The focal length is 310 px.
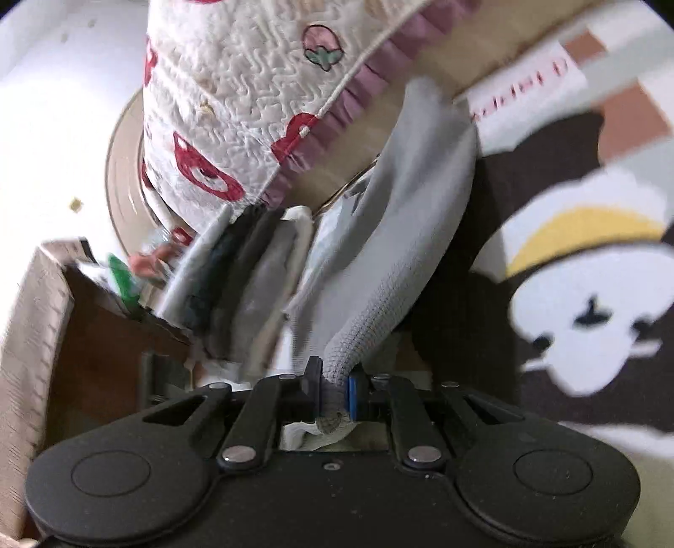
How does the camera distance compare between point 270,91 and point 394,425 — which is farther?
point 270,91

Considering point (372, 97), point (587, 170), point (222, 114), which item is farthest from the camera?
point (222, 114)

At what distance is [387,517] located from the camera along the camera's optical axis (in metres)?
0.042

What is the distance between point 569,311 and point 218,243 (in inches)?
22.14

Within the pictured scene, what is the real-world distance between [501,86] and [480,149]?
10.7 centimetres

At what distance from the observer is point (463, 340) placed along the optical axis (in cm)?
20.5

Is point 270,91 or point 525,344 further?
point 270,91

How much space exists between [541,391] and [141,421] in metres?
0.179

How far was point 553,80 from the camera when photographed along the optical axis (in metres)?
0.198

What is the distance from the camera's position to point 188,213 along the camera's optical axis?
909 mm

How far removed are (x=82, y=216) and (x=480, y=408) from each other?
171.7 centimetres

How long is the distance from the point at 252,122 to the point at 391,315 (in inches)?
20.84

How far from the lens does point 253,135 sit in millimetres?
564

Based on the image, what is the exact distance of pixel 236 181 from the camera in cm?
70.0

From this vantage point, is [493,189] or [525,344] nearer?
[525,344]

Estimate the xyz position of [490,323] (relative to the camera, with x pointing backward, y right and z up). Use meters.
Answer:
(-0.191, 0.105, -0.019)

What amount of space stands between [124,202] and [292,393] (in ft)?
5.093

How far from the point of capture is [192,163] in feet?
2.339

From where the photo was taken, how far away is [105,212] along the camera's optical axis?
119.4 cm

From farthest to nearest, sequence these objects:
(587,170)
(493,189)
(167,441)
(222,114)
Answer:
(222,114) > (493,189) > (587,170) > (167,441)

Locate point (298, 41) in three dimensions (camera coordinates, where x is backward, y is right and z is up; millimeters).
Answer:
(-348, -49, 367)

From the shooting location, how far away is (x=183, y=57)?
413mm

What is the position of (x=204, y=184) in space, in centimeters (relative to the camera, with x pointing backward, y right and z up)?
(-78.2, -35.2, 30.4)
